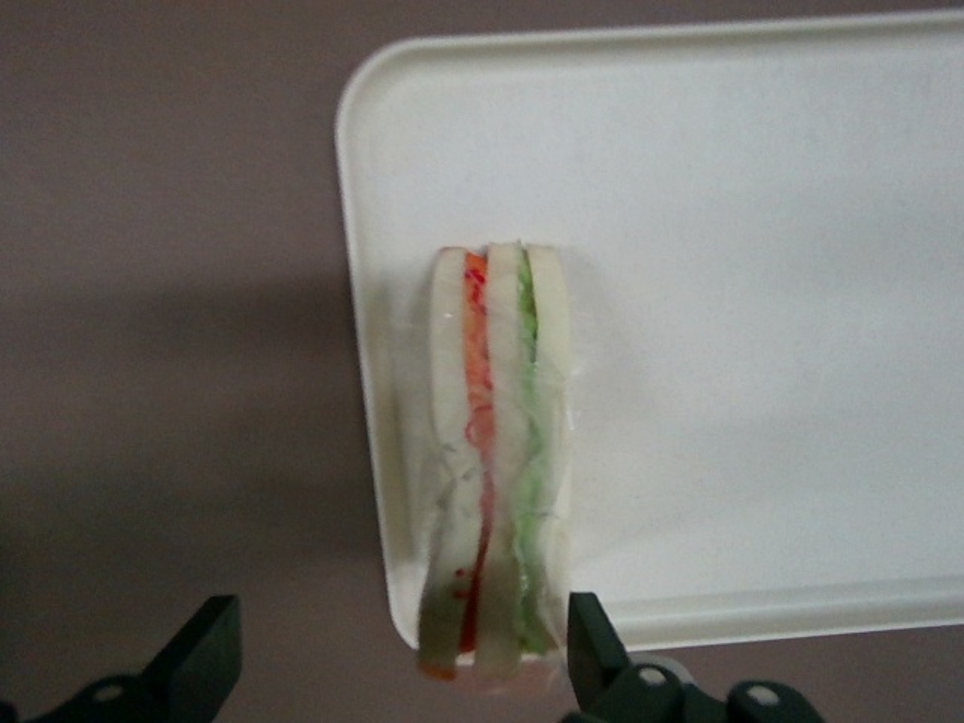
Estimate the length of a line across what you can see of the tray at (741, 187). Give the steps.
Real span ≈ 27.1 cm
Edge pixels: (647, 29), (679, 646)
Span in the image = √((679 − 647)² + (646 − 29)²) = 618 px
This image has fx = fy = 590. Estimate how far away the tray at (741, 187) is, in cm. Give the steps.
Depth = focal length × real span ÷ span in the image = 590 × 27.1 ÷ 618 = 25.9 cm
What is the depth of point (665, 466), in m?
0.260
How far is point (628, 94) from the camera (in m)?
0.225
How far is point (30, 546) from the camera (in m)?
0.259
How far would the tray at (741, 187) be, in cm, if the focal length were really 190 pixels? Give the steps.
Depth = focal length × real span ÷ span in the image = 190 × 27.1 ÷ 618 = 8.3 cm
